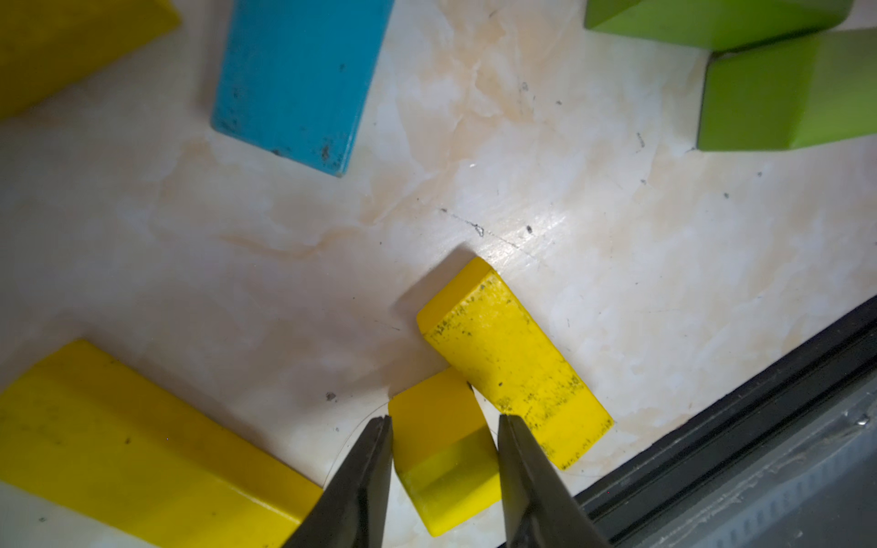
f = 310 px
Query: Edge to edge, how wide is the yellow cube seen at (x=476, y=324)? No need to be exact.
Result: 3 centimetres
